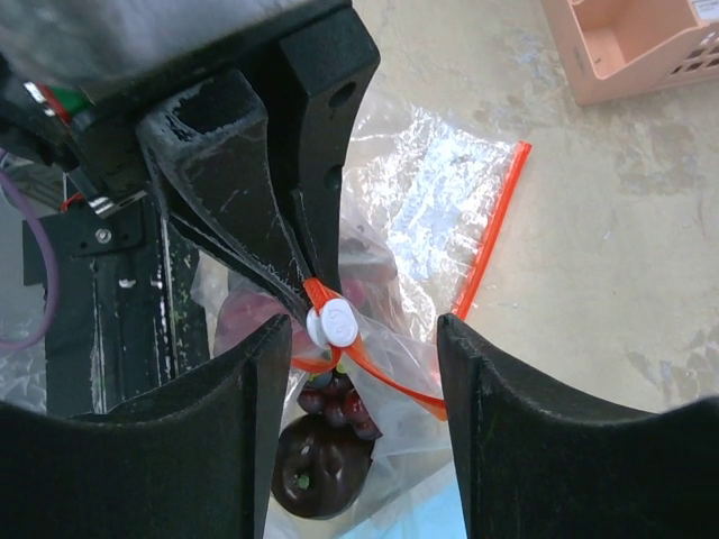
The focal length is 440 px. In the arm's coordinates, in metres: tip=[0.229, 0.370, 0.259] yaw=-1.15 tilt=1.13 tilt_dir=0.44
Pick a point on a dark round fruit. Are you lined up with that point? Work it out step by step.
Dark round fruit: pixel (355, 412)
Where the gripper would land if lowered straight down: (363, 322)
Error right in the picture ≈ -0.009 m
Error up in the picture ≈ -0.038 m
Picture right, in the arm's axes = (cos(yaw), sin(yaw)) = (cos(-1.15), sin(-1.15)) = (0.408, -0.913)
Picture up, in the arm's axes = (-sin(yaw), cos(yaw)) = (0.913, 0.408)
Move = error right × picture right + error up × picture up = -0.009 × (0.408, -0.913) + (-0.038) × (0.913, 0.408) = (-0.038, -0.007) m
Target = tip + move = (0.229, 0.370) + (-0.038, -0.007) = (0.191, 0.363) m
Length of the move = √((-0.038)² + (-0.007)²) = 0.039 m
Lined up (within 0.02 m)? 0.039 ≥ 0.02, so no
